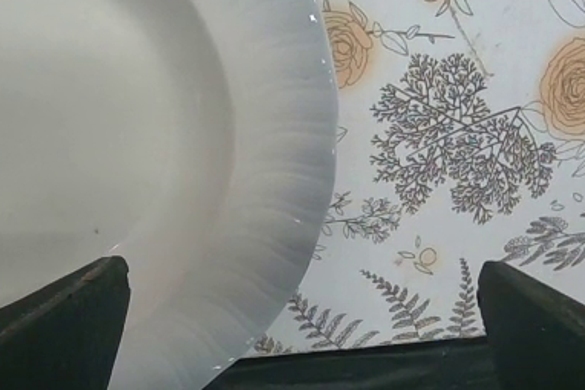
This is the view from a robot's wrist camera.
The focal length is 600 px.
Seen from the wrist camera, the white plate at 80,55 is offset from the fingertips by 6.3 centimeters left.
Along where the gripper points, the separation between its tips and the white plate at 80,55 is 5.8 centimeters.
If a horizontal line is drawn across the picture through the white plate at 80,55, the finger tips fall below it.
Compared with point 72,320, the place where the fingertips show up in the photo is higher.
